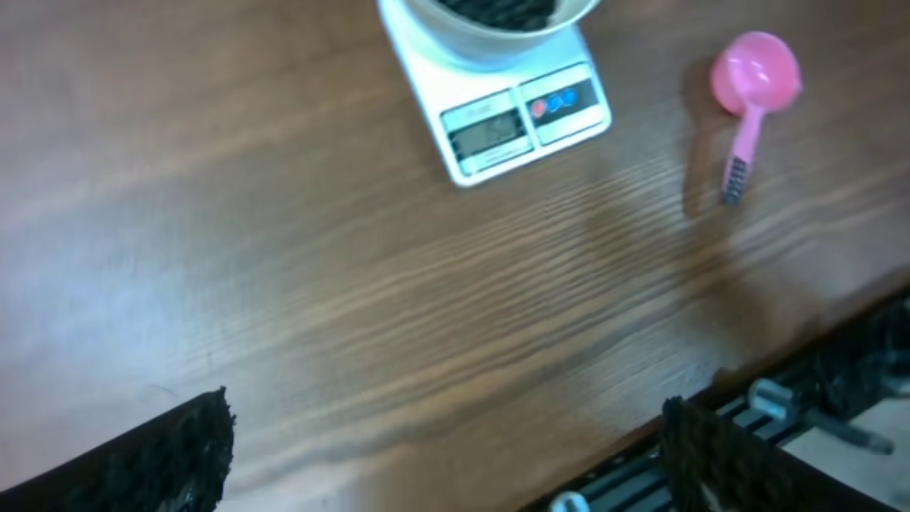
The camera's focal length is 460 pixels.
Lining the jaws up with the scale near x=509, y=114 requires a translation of 0.043 m to the right and 0.010 m up.
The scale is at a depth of 0.379 m.
